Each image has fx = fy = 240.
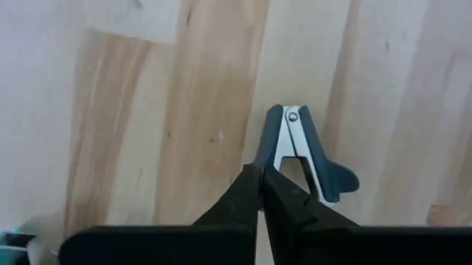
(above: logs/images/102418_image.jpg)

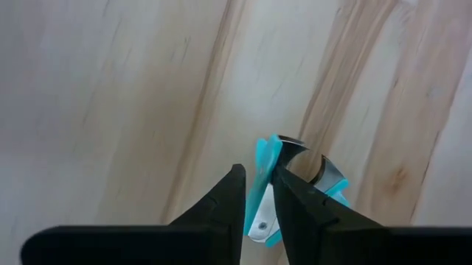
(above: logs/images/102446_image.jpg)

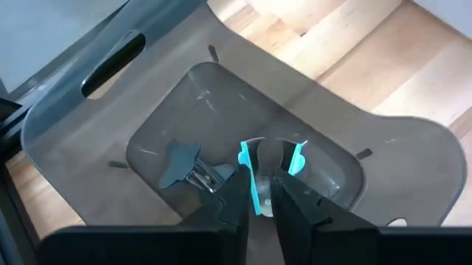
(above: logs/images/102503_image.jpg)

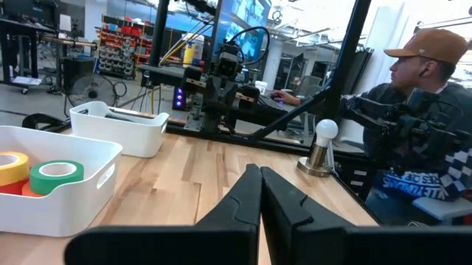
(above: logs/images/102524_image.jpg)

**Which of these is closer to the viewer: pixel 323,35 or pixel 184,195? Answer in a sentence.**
It looks like pixel 184,195 is nearer.

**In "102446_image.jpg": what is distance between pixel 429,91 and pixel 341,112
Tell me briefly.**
About 6.6 cm.

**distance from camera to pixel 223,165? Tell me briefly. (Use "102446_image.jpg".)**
Roughly 14.6 cm.

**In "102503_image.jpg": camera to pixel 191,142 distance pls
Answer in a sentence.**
Pixel 191,142 sits about 22.1 cm away.

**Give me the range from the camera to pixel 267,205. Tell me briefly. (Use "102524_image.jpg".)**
Approximately 8.5 cm.

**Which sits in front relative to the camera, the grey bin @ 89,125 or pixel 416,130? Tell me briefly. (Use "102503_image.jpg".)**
Closer: pixel 416,130

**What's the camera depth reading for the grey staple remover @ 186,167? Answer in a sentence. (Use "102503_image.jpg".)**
It's roughly 20.8 cm from the lens.

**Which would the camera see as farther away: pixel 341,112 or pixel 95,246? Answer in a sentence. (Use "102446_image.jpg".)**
The farther one is pixel 341,112.

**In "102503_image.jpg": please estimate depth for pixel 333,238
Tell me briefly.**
5.0 cm, roughly.

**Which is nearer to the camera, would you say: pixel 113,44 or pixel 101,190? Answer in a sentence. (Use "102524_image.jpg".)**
Pixel 101,190 is nearer the lens.

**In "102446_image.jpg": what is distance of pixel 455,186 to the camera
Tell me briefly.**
Estimated at 17.2 cm.

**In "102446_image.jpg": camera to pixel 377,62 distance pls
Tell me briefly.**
Maybe 15.4 cm.

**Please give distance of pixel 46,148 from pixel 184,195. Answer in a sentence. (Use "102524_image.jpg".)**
It's about 23.9 cm.

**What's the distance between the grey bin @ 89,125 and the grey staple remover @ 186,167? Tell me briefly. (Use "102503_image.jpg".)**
Roughly 12.1 cm.

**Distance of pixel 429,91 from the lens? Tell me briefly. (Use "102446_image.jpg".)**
Roughly 16.1 cm from the viewpoint.

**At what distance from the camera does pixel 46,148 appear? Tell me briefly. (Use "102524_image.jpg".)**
Close to 38.9 cm.

